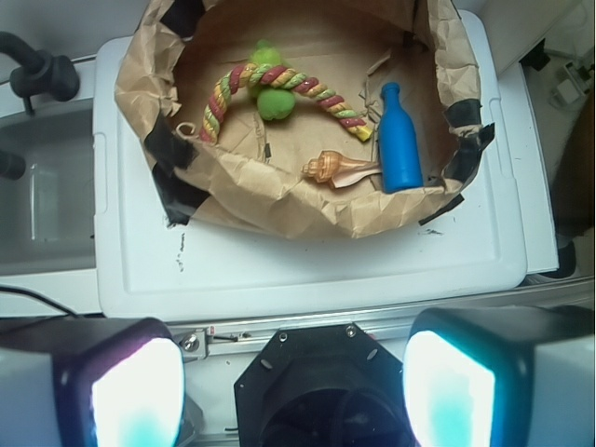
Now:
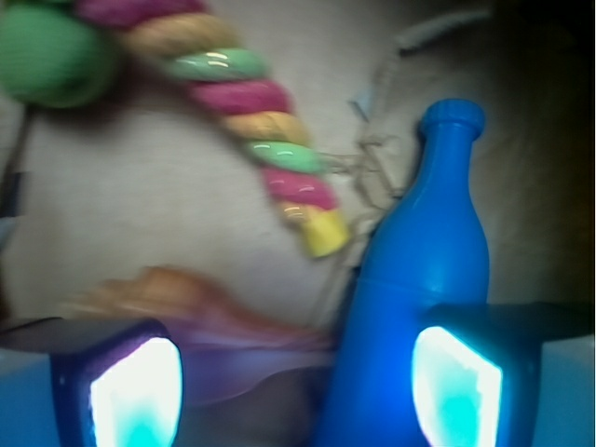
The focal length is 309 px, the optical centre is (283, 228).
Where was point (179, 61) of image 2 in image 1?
[316, 96]
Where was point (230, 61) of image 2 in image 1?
[327, 92]
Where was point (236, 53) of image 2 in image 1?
[328, 90]
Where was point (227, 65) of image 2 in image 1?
[327, 93]
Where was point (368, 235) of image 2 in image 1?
[377, 129]
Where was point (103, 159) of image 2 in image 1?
[291, 133]
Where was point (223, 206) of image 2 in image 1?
[330, 136]
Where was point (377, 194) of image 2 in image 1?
[376, 118]
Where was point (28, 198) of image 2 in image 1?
[271, 150]
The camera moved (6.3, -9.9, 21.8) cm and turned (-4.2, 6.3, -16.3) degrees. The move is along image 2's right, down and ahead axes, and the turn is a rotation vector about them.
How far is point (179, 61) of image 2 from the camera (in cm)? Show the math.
Match in image 1: (316, 96)
Lens distortion: small
Corrected for the turn = (316, 96) rotated by (4.2, -6.3, 16.3) degrees = (323, 81)
Parallax in x = 323 − 179 = 144 px
Pixels from centre = 323 − 283 = 40 px
Depth = (focal length × move right − pixels from centre × move ahead) ÷ parallax = (309 × 6.3 − 40 × 21.8) ÷ 144 = (1946.7 − 872) ÷ 144 = 1074.7 ÷ 144 = 7.5 cm
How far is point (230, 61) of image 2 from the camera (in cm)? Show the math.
Match in image 1: (327, 92)
Lens distortion: small
Corrected for the turn = (327, 92) rotated by (4.2, -6.3, 16.3) degrees = (334, 80)
Parallax in x = 334 − 230 = 104 px
Pixels from centre = 334 − 283 = 51 px
Depth = (focal length × move right − pixels from centre × move ahead) ÷ parallax = (309 × 6.3 − 51 × 21.8) ÷ 104 = (1946.7 − 1111.8) ÷ 104 = 834.9 ÷ 104 = 8.0 cm
